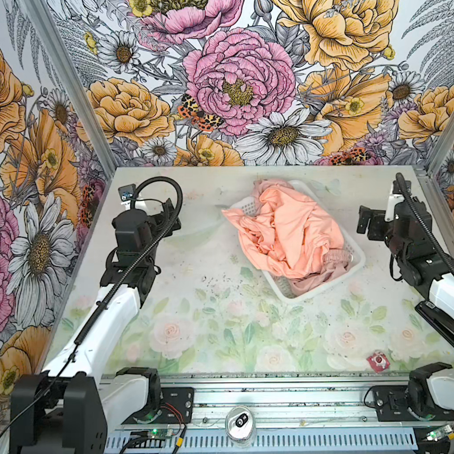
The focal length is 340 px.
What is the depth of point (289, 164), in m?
1.283
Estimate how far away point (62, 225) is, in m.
0.970
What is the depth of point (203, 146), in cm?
120.4
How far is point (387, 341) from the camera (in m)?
0.852
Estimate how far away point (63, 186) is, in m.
0.971
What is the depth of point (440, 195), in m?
1.225
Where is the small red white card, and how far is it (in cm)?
(378, 361), 76.5 cm
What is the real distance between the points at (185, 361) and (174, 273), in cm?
24.8
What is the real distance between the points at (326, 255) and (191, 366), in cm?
42.7
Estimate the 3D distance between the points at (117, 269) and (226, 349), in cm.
37.4
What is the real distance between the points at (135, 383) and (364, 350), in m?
0.541
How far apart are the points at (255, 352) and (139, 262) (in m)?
0.432
